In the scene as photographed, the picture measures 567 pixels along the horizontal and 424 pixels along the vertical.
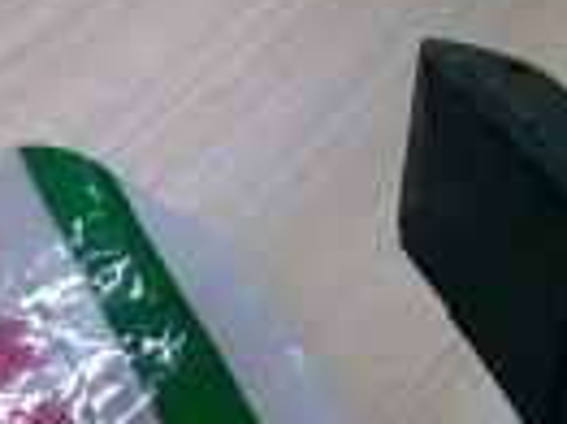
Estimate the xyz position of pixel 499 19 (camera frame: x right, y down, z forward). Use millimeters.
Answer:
(46, -42, 212)

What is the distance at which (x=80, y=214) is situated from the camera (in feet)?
0.47

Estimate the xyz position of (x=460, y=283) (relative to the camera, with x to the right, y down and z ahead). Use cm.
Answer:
(1.7, 0.7, 9.8)

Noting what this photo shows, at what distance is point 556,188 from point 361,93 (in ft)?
0.40

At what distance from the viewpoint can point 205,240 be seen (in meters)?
0.15

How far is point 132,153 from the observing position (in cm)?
18.8

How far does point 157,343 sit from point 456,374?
61 millimetres

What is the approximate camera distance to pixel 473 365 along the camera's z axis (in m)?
0.17

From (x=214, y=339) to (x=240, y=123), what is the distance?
0.223ft

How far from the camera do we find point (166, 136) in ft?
0.63

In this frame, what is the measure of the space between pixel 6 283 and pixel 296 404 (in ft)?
0.15

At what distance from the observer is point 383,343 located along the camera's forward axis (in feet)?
0.57

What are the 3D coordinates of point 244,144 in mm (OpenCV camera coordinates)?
(-8, -14, 191)

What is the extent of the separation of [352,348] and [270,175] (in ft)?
0.12

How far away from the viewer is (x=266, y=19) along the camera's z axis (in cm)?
20.8

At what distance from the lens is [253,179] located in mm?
188

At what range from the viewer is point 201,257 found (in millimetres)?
143

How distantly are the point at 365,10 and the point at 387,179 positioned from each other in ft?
0.14
